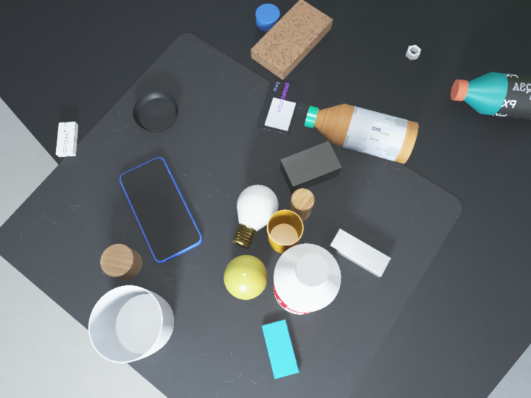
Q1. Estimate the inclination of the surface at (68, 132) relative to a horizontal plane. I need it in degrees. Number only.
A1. 0

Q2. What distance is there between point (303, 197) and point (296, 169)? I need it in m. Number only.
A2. 0.055

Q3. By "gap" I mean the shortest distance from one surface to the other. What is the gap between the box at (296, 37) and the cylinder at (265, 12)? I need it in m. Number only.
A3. 0.005

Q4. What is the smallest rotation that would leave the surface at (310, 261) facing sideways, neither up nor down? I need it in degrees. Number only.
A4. 90

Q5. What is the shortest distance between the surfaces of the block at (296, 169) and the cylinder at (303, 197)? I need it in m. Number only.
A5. 0.013

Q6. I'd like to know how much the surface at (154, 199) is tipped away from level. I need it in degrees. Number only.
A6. 0

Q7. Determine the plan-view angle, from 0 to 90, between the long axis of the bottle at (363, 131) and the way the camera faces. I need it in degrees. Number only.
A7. 70

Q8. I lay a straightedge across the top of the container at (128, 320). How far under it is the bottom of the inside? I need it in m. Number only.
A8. 0.072

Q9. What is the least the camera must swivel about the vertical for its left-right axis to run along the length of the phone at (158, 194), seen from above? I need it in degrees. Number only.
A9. 62

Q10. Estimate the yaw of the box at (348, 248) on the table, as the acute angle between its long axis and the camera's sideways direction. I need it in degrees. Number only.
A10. 32

